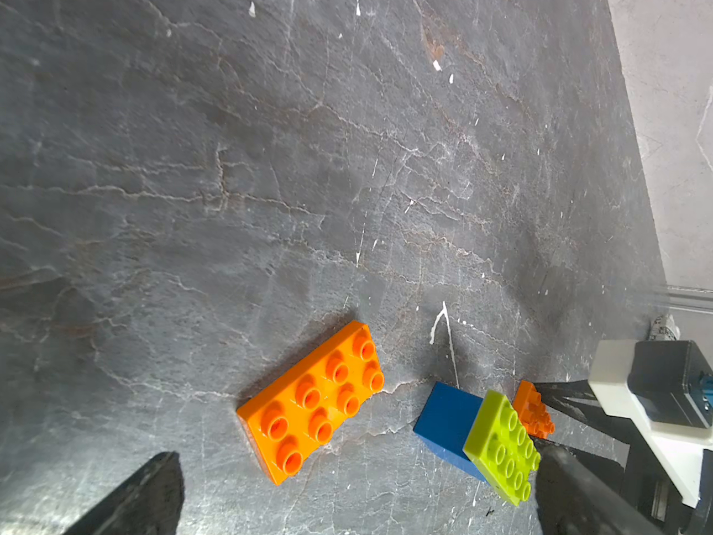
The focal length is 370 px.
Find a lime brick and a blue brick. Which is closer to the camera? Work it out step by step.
Lime brick: pixel (502, 445), depth ≈ 18.3 cm
Blue brick: pixel (446, 423), depth ≈ 20.7 cm
Depths: 18.3 < 20.7
Closer: lime brick
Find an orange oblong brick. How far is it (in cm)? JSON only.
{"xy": [311, 403], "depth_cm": 14.9}
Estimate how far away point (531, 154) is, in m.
0.29
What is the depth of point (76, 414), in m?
0.10
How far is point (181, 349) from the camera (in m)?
0.12
